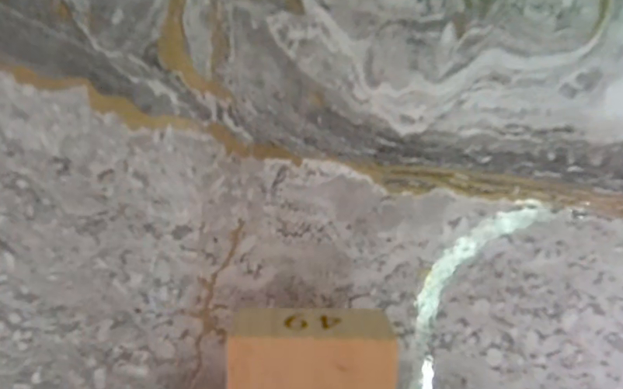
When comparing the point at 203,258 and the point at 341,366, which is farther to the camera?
the point at 203,258

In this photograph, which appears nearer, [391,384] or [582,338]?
[391,384]

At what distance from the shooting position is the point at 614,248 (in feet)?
0.325

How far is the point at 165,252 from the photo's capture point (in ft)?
0.300

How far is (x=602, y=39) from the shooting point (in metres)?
0.098

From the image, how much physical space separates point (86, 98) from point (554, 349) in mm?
95

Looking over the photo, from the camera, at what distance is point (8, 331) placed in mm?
89

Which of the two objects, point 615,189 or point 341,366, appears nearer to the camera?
point 341,366

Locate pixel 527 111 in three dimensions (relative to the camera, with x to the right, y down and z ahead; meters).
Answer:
(0.039, -0.013, 0.097)

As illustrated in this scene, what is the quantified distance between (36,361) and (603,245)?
10.6 centimetres

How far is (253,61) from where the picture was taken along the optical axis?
0.092m

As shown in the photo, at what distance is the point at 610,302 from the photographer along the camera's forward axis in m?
0.099

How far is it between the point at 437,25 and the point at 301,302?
0.051 meters

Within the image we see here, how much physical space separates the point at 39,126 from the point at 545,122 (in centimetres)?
8.8

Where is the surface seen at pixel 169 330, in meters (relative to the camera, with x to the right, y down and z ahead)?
(-0.026, 0.023, 0.092)

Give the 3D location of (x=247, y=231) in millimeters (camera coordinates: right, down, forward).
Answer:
(-11, 7, 93)

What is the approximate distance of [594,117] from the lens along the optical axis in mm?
98

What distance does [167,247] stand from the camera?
9.1 cm

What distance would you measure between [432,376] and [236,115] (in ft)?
0.189

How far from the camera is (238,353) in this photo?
0.233 ft

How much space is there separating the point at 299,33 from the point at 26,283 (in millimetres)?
62
